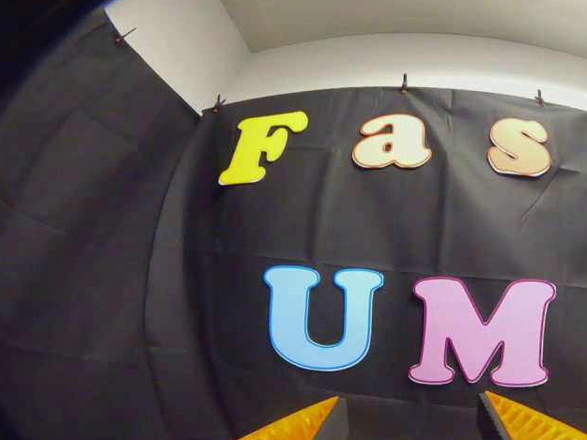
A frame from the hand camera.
Q: Looking from the camera, how much further away is the spot at pixel (201, 326) than the spot at pixel (510, 311)? Tell me briefly.
A: 40.5 cm, approximately.
Q: What's the camera's distance to the spot at pixel (419, 276)? Tell me briefly.
A: About 64.4 cm from the camera.
Q: Depth of the spot at pixel (371, 156) from the viewer? Answer in a sentence.
A: That's 81.1 cm.
Q: Looking at this photo, would you say the spot at pixel (487, 168) is nearer to the camera than the spot at pixel (352, 96)?
A: Yes.
Q: For this image, is the spot at pixel (361, 128) less than 100 cm away from the camera?
A: Yes.
